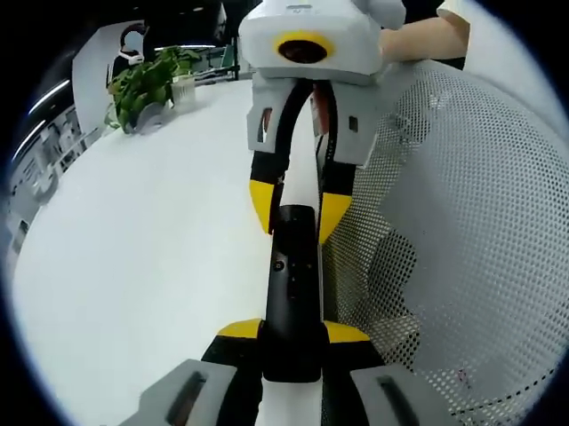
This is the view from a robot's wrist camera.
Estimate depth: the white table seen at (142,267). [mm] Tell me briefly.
Roughly 139 millimetres.

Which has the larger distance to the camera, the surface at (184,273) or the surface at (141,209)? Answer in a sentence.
The surface at (141,209) is farther.

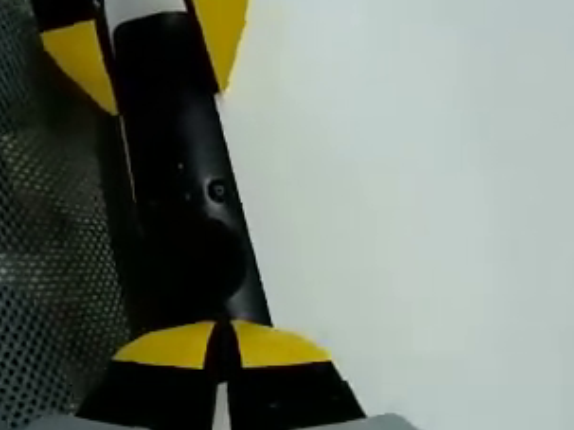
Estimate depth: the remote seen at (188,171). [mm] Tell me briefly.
Roughly 140 millimetres.

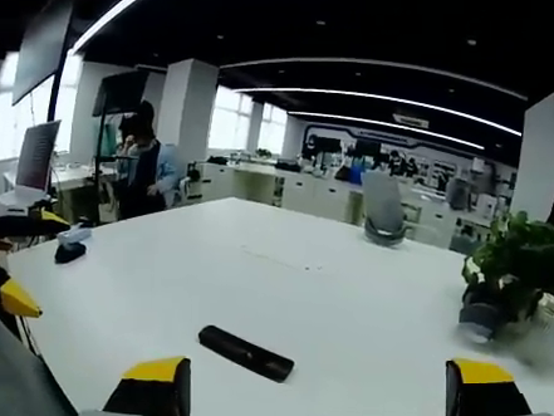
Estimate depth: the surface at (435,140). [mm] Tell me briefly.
Roughly 4390 millimetres.

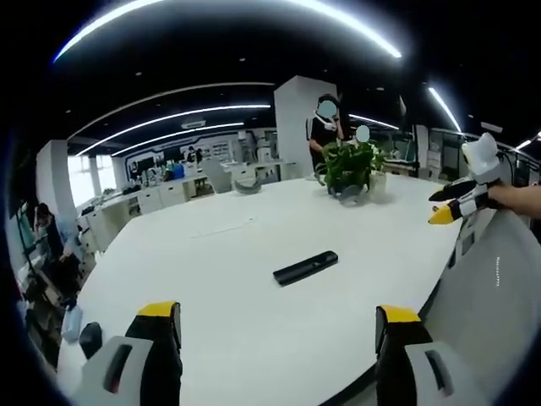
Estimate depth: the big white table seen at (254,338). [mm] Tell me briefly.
Roughly 226 millimetres.

